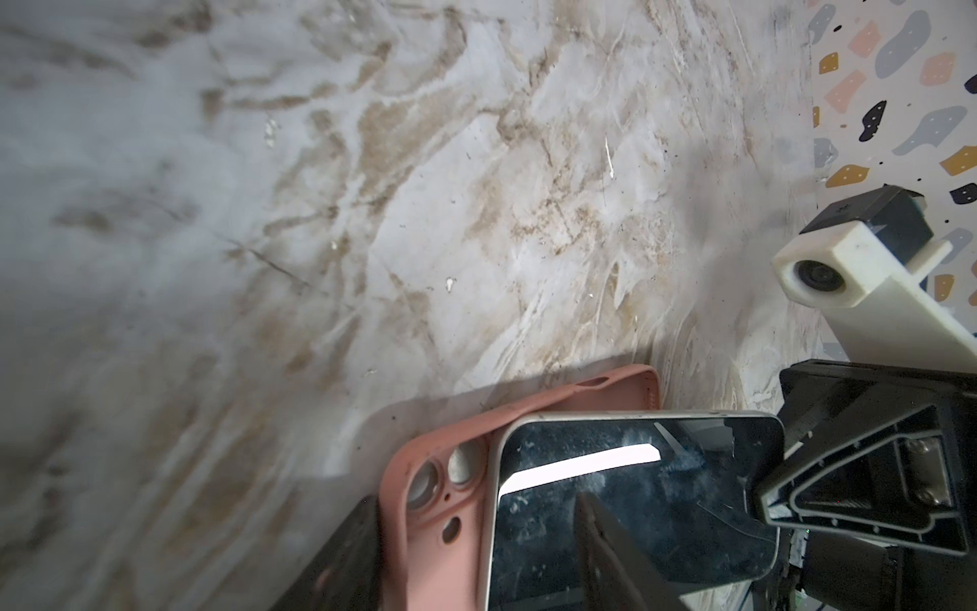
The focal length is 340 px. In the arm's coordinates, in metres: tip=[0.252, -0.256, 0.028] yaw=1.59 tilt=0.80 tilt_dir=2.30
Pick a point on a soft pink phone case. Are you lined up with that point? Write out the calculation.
Soft pink phone case: pixel (423, 572)
Going straight down, the gripper lands at: (448, 499)
Gap right in the image ~ -0.008 m
Gap up in the image ~ -0.018 m
Image right, in the arm's axes = (cos(yaw), sin(yaw)) = (cos(1.59), sin(1.59)) = (-0.019, 1.000)
Image up, in the arm's axes = (-sin(yaw), cos(yaw)) = (-1.000, -0.019)
Move = gap right * image right + gap up * image up = -0.008 * (-0.019, 1.000) + (-0.018) * (-1.000, -0.019) = (0.018, -0.008) m
New position = tip + move = (0.252, -0.256) + (0.018, -0.008) = (0.270, -0.264) m
Distance to move = sqrt(0.018**2 + (-0.008)**2) = 0.01970 m
Lined up (within 0.02 m)? 0.01970 < 0.02, so yes
